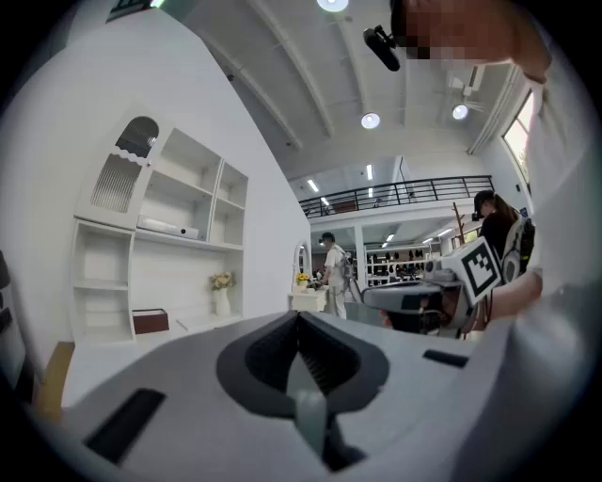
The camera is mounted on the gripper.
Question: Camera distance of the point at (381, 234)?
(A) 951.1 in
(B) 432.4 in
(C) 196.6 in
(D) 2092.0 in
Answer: (C)

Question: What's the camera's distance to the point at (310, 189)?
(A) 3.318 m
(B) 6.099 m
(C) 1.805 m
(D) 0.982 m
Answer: (B)

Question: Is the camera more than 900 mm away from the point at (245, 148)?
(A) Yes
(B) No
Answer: (A)

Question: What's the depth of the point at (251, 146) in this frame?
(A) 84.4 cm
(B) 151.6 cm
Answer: (B)

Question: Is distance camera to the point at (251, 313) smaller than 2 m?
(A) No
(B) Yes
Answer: (B)

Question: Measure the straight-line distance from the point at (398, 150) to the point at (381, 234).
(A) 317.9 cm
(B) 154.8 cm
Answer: (A)

